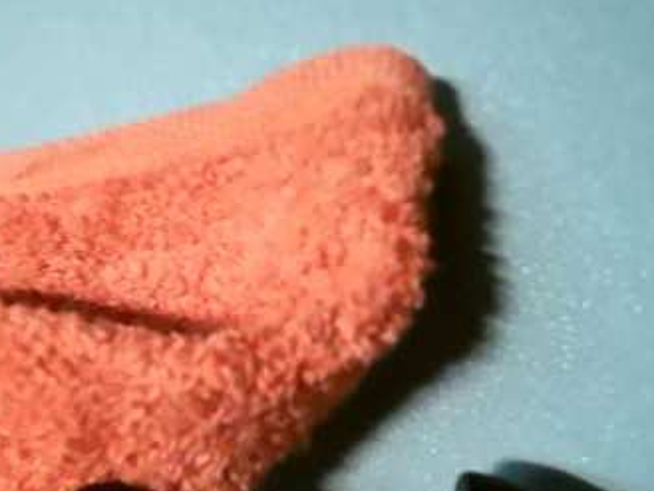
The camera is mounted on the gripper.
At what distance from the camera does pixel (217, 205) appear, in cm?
14.4

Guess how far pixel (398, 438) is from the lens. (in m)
0.156

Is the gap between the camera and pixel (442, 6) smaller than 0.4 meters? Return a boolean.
true

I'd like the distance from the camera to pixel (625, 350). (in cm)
14.7

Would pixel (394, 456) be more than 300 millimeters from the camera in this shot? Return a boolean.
false

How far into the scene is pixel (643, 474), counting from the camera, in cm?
14.7

